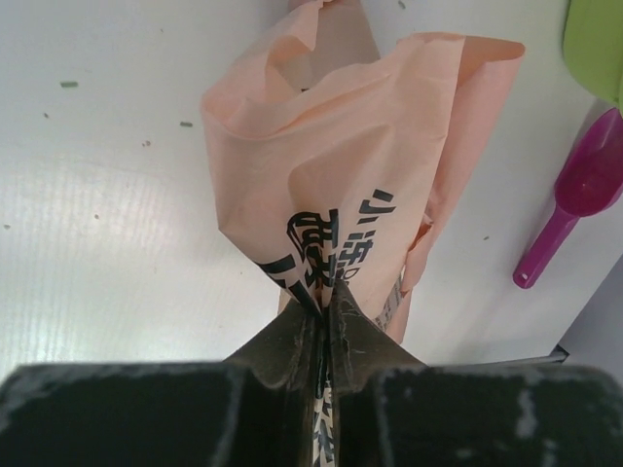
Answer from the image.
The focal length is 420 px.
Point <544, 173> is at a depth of 43cm.
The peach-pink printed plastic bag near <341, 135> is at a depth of 11cm.
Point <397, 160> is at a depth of 12cm.
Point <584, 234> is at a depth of 54cm.
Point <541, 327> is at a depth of 63cm.
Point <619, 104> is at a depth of 30cm.
